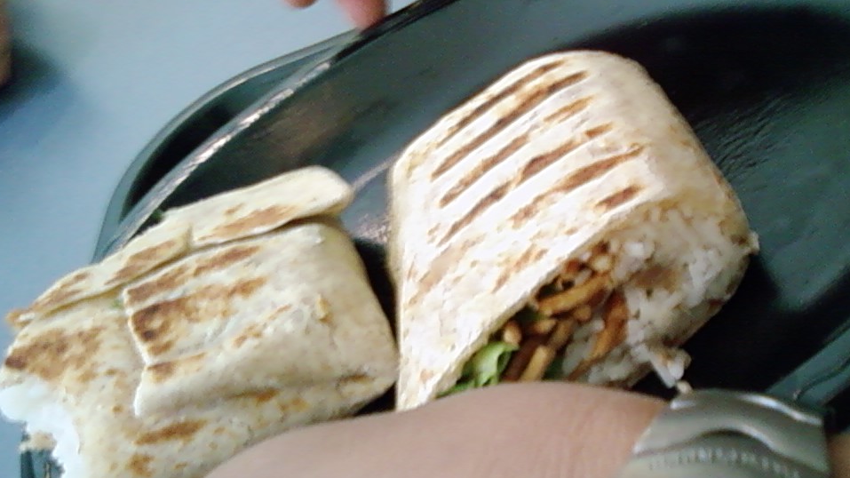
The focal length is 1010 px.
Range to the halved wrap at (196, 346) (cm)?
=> ~24.9 cm
